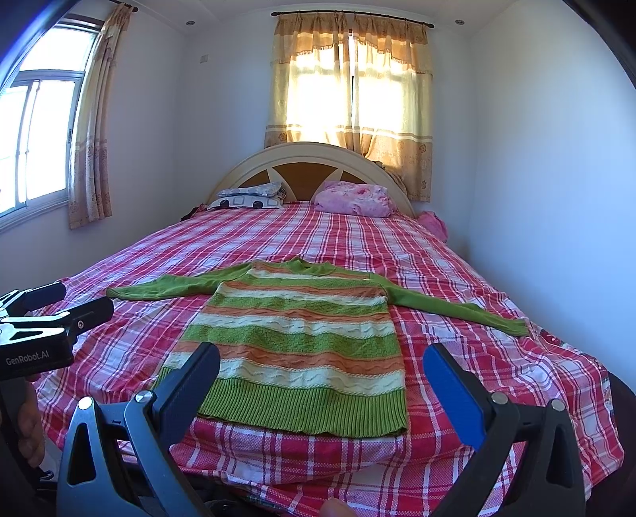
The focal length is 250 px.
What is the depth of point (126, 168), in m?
1.403
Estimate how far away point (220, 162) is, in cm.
198.5
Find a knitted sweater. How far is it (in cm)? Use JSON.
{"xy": [305, 340], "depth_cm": 40.1}
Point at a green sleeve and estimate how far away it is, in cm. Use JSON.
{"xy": [169, 286], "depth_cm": 54.1}
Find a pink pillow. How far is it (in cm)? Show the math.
Location: (338, 196)
Edges: (316, 194), (394, 203)
Apparent span = √((394 − 316)² + (203 − 194)²) = 79 px
True span ≈ 58.5 cm
Distance = focal length × true span / apparent span = 250 × 58.5 / 79 = 185.1 cm
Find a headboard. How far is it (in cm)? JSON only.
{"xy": [301, 166], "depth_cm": 197.7}
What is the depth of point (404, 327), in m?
0.458
